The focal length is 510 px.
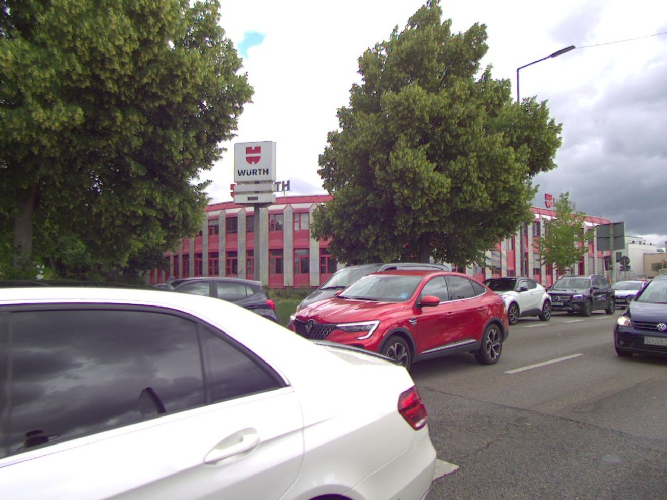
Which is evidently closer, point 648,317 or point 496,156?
point 648,317

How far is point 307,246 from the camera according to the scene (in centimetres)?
3999

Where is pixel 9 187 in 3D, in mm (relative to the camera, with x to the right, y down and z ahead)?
(-7142, -1338, 10498)

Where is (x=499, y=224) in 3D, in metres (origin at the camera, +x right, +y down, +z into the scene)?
(6.94, -1.01, 22.39)

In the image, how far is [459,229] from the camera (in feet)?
64.7

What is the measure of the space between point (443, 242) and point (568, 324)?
8085 mm

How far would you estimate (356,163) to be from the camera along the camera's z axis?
20.4 metres

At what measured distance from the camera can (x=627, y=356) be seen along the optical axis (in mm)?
9777

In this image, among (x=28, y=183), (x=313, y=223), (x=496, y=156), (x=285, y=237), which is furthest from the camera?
(x=285, y=237)

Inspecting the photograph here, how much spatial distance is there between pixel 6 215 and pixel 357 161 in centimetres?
1251

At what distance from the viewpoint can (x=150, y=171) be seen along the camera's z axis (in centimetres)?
1256

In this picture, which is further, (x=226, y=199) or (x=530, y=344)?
(x=226, y=199)

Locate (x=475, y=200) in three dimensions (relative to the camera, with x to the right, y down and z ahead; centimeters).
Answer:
(466, -157, 1746)

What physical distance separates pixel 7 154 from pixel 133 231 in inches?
132

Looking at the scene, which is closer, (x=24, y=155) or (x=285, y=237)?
(x=24, y=155)

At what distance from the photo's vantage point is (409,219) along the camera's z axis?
17.7 m

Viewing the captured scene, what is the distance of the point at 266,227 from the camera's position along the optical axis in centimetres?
4086

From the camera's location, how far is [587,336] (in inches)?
506

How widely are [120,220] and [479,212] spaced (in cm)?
1303

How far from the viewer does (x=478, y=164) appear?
17.8 metres

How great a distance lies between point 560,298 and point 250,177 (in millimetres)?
15574

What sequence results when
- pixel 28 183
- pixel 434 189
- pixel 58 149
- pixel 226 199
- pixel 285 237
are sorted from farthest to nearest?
pixel 226 199 → pixel 285 237 → pixel 434 189 → pixel 28 183 → pixel 58 149

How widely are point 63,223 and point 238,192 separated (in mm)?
14563
